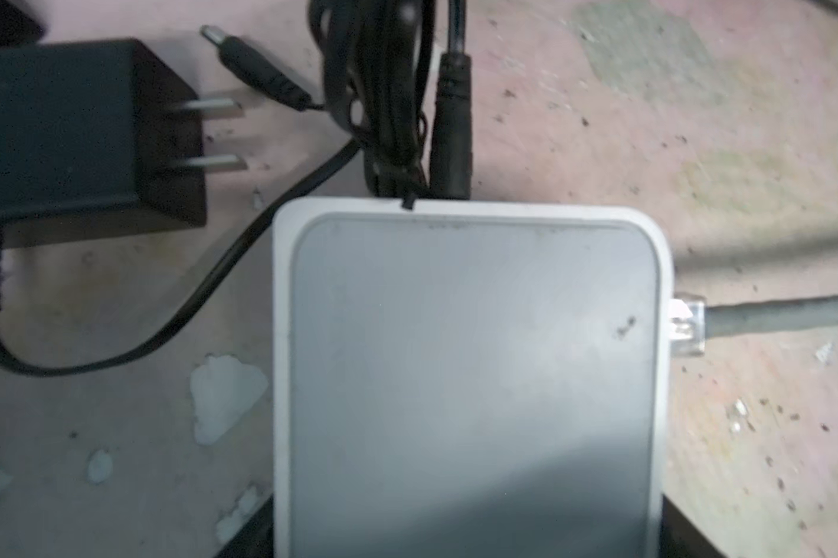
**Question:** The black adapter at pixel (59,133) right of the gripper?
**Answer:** no

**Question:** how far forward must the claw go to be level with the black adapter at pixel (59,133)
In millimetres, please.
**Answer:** roughly 21 millimetres

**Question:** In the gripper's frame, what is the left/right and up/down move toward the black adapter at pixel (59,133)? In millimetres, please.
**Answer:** left: 80 millimetres, up: 73 millimetres

